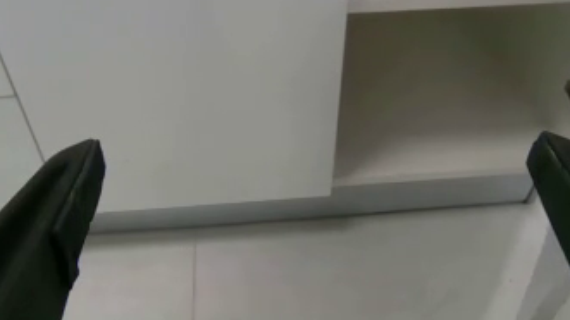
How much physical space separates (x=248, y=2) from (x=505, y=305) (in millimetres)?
553

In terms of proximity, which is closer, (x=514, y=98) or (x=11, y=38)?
(x=11, y=38)

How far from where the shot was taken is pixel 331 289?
0.82m

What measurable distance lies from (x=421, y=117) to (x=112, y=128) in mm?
481

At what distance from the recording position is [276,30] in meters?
0.62

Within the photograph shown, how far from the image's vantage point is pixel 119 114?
682 millimetres

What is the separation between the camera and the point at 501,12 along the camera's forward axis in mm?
1015

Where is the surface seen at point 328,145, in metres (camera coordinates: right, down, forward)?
(0.055, -0.018, 0.739)

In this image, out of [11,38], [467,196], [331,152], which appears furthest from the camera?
[467,196]

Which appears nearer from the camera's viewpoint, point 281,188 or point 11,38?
point 11,38

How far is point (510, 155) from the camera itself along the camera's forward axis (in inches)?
33.60

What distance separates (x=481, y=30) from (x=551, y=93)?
0.747 feet

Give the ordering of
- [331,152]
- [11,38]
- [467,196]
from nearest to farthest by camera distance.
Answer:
[11,38] < [331,152] < [467,196]

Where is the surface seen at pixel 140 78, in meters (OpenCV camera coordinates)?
(-0.167, -0.093, 0.651)

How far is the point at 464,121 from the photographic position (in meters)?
0.91

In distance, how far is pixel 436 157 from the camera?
85.1 centimetres

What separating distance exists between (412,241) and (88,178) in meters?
0.81

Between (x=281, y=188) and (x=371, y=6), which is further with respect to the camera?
(x=281, y=188)

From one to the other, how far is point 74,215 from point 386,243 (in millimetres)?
799

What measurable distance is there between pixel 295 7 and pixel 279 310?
16.62 inches

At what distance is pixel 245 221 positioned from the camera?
0.90 m

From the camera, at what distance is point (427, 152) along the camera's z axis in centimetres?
86.0

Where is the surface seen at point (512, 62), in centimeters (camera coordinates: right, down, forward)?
(39.6, -16.9, 99.8)
